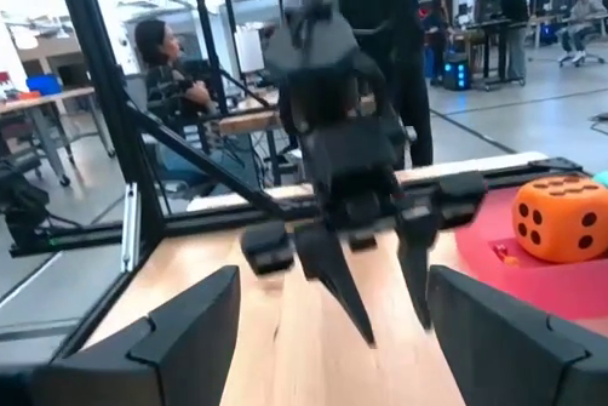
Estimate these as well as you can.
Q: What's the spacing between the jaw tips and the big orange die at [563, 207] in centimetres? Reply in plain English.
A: 41.5 cm from the fingertips.
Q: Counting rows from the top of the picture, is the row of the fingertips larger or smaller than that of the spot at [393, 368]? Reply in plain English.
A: The row number is smaller for the fingertips.
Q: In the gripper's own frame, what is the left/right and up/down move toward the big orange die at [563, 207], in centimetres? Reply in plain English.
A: Go 27.1 cm to the right and 8.6 cm down.
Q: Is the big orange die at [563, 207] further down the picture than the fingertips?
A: No.
